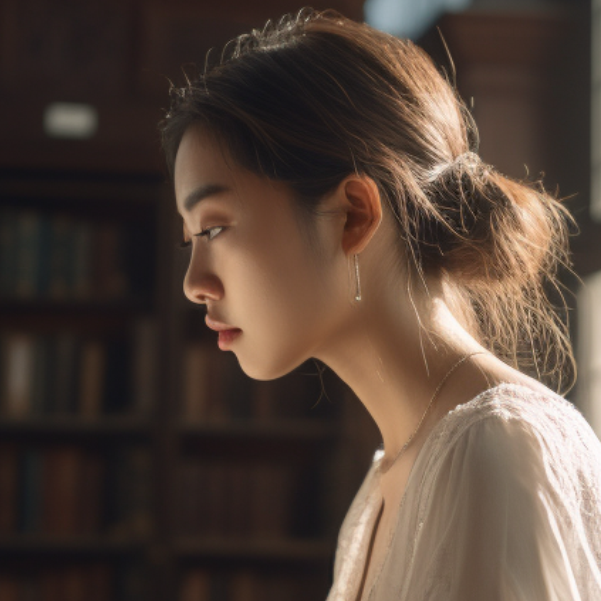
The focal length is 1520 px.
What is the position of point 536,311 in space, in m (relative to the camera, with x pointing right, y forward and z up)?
(0.23, 1.44, -0.01)

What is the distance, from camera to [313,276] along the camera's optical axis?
1195 millimetres

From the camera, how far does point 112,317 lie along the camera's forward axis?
530 centimetres

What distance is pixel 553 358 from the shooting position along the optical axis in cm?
509

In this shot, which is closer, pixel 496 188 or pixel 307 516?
pixel 496 188

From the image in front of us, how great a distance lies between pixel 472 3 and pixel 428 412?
404cm

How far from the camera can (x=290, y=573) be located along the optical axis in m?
5.14

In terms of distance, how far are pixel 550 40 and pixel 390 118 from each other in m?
4.01

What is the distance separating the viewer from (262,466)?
203 inches

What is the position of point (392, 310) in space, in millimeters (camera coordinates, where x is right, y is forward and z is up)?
(76, 1240, -8)

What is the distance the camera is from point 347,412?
16.4ft

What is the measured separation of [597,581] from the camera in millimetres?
1003

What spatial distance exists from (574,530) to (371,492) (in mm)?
432

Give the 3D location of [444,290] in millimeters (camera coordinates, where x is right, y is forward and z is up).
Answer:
(123, 1298, 8)

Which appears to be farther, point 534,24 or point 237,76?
point 534,24

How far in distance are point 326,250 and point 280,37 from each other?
0.66 feet

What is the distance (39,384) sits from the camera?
5.16 m

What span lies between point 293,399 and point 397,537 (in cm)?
415

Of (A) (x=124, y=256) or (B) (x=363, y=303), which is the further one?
(A) (x=124, y=256)

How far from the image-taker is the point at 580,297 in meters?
4.93

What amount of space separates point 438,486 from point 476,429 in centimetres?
5
